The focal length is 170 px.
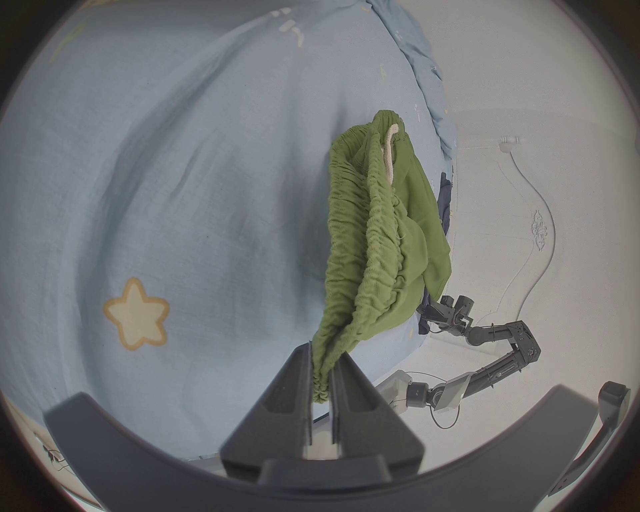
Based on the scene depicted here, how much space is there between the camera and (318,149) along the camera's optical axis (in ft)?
0.432

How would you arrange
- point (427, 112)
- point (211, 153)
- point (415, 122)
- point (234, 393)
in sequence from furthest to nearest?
1. point (427, 112)
2. point (415, 122)
3. point (234, 393)
4. point (211, 153)

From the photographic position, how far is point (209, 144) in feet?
0.247

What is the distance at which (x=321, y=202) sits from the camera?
0.142m

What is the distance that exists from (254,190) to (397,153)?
4.94 inches

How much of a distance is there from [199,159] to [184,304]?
0.260ft

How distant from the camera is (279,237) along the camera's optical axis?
0.388ft

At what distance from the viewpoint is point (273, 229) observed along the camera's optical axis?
11.4 centimetres

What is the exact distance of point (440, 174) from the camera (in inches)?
22.20

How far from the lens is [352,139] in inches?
4.89

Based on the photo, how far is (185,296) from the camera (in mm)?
78

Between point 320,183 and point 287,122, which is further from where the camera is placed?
point 320,183

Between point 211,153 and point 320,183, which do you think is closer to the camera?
point 211,153

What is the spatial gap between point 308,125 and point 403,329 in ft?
1.514

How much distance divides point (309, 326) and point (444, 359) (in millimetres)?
981

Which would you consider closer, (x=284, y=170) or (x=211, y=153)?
(x=211, y=153)

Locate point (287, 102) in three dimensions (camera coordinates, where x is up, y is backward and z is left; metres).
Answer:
(0.116, -0.103, 0.024)

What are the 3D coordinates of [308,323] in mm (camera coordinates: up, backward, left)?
(-60, -148, 10)

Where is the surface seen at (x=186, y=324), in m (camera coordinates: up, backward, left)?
(-0.039, -0.079, 0.075)

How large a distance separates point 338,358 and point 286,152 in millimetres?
131

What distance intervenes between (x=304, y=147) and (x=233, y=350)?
15.7 cm

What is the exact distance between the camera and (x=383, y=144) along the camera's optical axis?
0.122 metres

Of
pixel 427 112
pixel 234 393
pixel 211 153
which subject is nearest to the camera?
pixel 211 153
